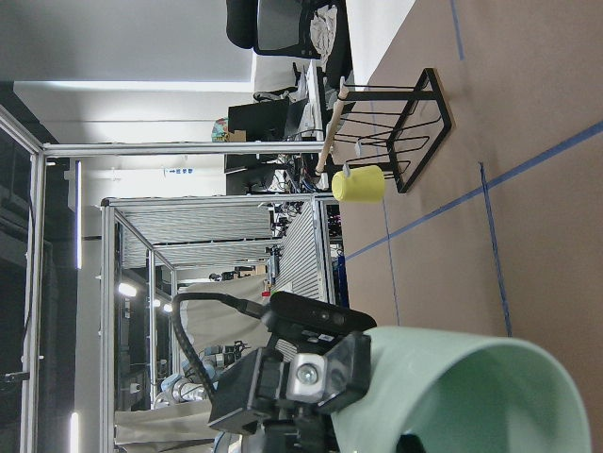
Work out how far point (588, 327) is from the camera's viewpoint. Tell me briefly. Approximately 46.2 cm.
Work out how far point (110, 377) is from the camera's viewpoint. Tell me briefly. Approximately 175.6 cm.
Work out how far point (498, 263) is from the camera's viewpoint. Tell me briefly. Approximately 61.0 cm.
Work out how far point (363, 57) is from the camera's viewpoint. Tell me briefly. Approximately 144.9 cm.
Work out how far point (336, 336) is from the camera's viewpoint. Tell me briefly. Approximately 31.9 cm.
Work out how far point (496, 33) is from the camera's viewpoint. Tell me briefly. Approximately 58.9 cm.
